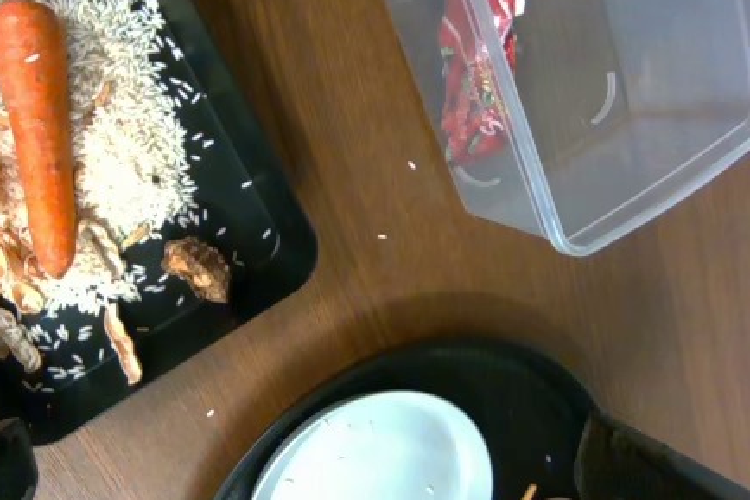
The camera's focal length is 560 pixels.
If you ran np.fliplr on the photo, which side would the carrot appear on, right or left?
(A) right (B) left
A
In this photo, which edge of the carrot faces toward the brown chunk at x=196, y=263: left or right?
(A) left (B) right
B
